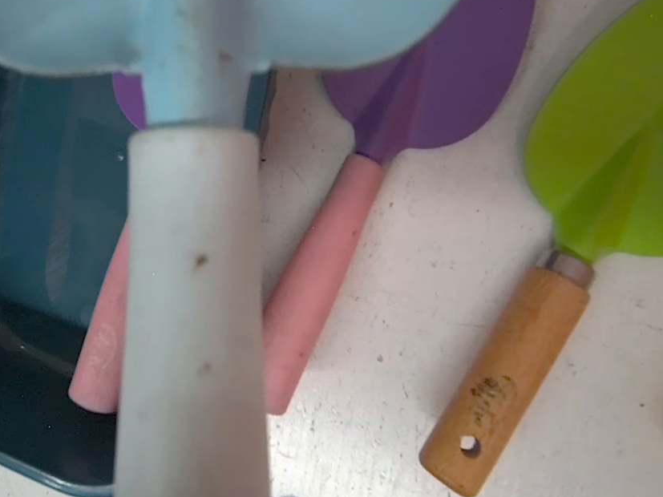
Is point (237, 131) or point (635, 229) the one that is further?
point (635, 229)

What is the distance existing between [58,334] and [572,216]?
239 millimetres

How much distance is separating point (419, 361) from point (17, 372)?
0.194 m

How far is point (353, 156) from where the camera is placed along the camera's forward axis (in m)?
0.232

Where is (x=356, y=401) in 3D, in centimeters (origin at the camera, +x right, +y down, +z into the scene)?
(0.8, 6.2, 24.9)

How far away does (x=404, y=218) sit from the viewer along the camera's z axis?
24.2 centimetres

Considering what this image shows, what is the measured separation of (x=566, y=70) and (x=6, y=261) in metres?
0.274

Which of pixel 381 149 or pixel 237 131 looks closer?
pixel 237 131

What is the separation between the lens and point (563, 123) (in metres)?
0.229

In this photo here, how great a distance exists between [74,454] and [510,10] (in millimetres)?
240

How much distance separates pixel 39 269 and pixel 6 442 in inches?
3.53

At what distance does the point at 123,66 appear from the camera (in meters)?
0.076

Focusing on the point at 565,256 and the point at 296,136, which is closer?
the point at 565,256

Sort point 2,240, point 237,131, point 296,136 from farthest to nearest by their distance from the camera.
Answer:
point 2,240, point 296,136, point 237,131

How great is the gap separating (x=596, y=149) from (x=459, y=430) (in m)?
0.110

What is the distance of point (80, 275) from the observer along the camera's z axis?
259 millimetres

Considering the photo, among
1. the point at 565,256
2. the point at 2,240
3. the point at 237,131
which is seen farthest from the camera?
the point at 2,240

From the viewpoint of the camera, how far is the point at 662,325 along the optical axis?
0.235 meters

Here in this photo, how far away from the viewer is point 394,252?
0.798 ft

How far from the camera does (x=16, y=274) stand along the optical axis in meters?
0.264

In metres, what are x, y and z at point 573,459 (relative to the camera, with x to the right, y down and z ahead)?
(0.089, 0.076, 0.242)

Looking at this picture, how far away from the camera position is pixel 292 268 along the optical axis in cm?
22.4

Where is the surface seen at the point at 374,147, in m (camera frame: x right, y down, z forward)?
(0.016, -0.040, 0.236)
